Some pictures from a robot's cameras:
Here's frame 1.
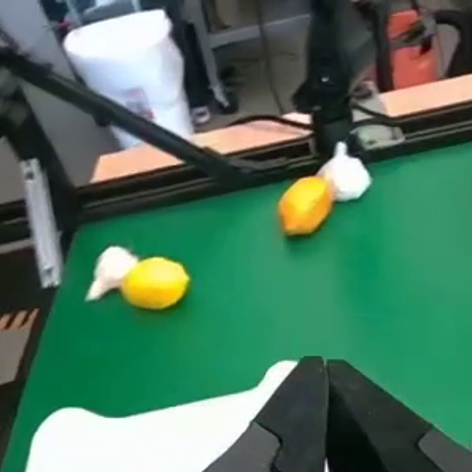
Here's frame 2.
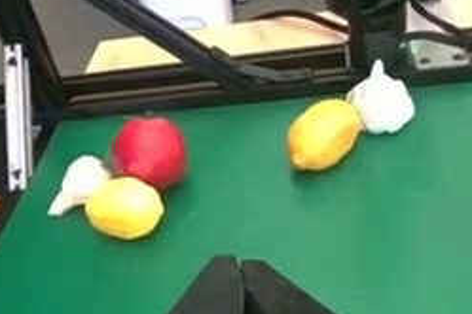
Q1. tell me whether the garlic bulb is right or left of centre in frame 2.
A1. left

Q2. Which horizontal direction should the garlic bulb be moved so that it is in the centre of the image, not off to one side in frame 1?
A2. left

